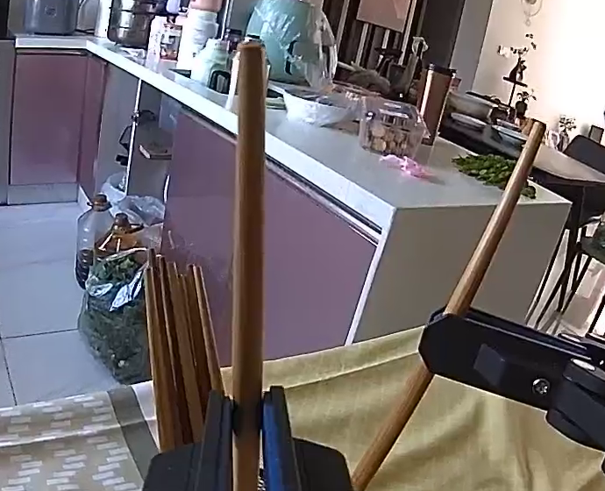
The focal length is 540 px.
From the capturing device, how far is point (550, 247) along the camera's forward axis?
1.186 metres

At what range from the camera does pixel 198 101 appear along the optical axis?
1.289 meters

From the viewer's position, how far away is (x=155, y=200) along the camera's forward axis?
1787 millimetres

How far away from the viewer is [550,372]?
13.8 cm

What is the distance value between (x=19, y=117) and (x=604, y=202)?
2.745m

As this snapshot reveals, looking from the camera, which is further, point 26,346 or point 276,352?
point 26,346

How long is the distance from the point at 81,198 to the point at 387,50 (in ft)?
8.314

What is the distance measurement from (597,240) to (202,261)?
1864 millimetres

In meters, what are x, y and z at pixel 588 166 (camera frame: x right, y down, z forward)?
(1.558, -0.435, 2.612)

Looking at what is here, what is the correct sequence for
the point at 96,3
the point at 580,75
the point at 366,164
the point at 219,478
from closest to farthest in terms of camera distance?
the point at 219,478 < the point at 366,164 < the point at 96,3 < the point at 580,75

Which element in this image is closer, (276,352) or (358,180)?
(358,180)

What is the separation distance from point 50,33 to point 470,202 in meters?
2.097

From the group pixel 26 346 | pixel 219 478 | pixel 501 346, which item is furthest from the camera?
pixel 26 346

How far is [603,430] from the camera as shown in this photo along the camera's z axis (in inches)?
4.58

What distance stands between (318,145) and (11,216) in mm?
1766

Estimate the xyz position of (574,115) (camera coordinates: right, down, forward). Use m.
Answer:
(3.128, -1.485, 5.480)

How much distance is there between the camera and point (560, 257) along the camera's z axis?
8.507 ft

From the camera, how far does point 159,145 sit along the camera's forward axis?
1739 mm

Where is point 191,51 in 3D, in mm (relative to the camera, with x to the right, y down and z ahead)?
(-374, -681, 1772)

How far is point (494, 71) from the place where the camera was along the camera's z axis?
15.126ft

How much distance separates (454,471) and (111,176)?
6.089ft

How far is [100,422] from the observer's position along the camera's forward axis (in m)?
0.392

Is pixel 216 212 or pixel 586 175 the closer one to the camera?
pixel 216 212
